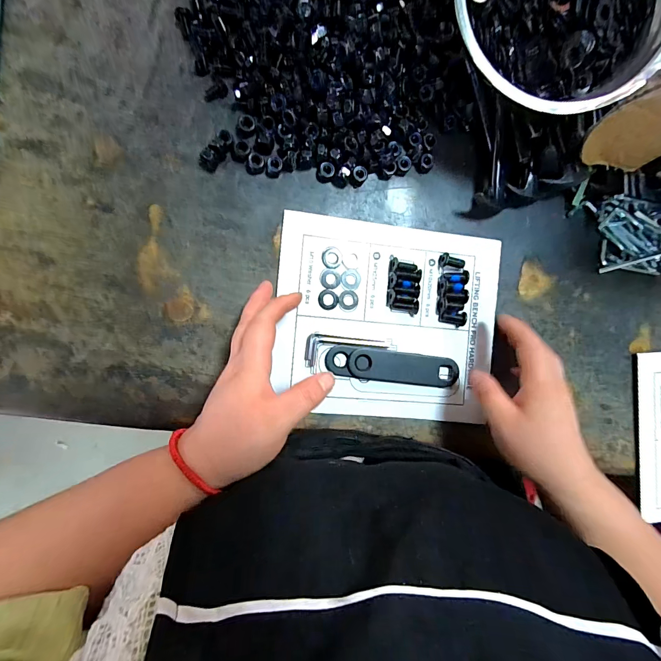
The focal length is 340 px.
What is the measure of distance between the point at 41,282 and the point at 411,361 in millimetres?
346

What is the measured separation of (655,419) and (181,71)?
2.015 ft

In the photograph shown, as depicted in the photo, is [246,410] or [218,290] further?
[218,290]

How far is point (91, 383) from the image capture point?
1.014ft

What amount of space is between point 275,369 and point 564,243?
0.34 meters

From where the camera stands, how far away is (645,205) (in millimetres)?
381

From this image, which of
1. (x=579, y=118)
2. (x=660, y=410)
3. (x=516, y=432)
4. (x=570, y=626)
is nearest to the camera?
(x=570, y=626)

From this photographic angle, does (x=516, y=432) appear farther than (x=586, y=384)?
No

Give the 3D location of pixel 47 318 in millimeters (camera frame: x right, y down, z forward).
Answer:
(-249, -10, 303)

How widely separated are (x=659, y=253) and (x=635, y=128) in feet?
0.45

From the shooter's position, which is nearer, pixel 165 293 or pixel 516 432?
pixel 516 432

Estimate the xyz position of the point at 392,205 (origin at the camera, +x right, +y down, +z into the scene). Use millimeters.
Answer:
(63, -127, 347)

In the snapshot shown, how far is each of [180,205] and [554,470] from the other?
382 millimetres

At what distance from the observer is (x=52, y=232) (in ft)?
0.99

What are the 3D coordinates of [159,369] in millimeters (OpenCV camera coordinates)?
(-157, 36, 315)

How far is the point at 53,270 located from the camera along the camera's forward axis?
0.30 meters

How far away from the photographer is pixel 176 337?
317 millimetres

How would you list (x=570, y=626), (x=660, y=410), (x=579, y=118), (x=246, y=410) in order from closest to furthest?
(x=570, y=626) < (x=246, y=410) < (x=579, y=118) < (x=660, y=410)

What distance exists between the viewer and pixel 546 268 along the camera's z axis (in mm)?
373

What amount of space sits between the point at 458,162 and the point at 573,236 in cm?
15.4

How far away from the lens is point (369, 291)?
0.34m

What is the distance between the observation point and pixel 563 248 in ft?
1.23

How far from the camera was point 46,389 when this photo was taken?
0.995ft
